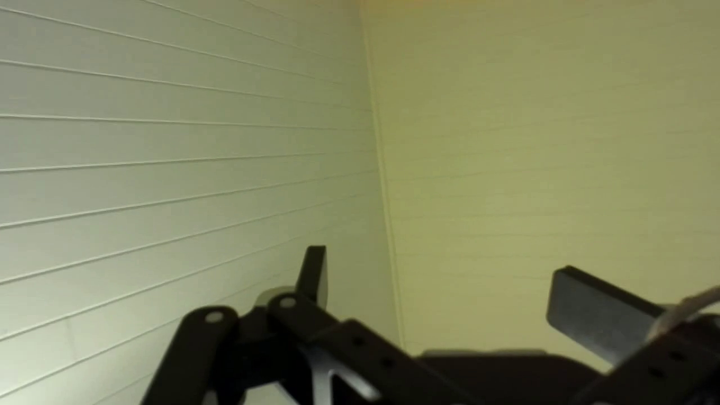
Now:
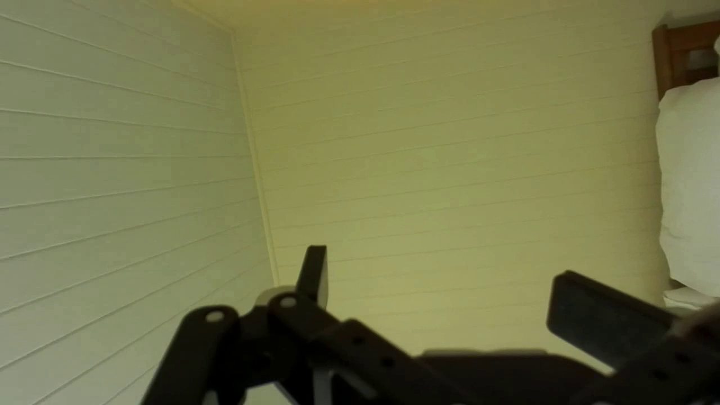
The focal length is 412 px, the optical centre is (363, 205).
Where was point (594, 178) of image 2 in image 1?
out of view
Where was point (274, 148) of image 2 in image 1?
[391, 55]
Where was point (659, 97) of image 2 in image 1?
out of view
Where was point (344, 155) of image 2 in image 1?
[461, 58]
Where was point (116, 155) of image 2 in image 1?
[242, 26]
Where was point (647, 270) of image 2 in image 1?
out of view
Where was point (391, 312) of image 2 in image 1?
[501, 227]
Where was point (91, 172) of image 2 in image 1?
[220, 34]
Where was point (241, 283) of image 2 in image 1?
[350, 178]
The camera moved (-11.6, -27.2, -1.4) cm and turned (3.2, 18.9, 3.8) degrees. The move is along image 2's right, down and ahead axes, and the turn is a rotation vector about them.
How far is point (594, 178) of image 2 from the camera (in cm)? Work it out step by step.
In image 1: out of view, so can't triangulate
Depth by eye ≈ 146.8 cm
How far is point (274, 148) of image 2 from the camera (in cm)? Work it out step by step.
In image 1: (391, 55)
Lens distortion: small
With the camera's turn undone = (391, 55) rotated by (-3.2, -18.9, -3.8) degrees = (244, 79)
Parallax in y = 79 − 148 = -69 px
Pixels from centre = 79 − 205 = -126 px
Depth = (focal length × move down − pixels from centre × move ahead) ÷ parallax = (412 × (-27.2) − (-126) × (-1.4)) ÷ (-69) = (-11206.4 − 176.4) ÷ (-69) = -11382.8 ÷ (-69) = 165.0 cm
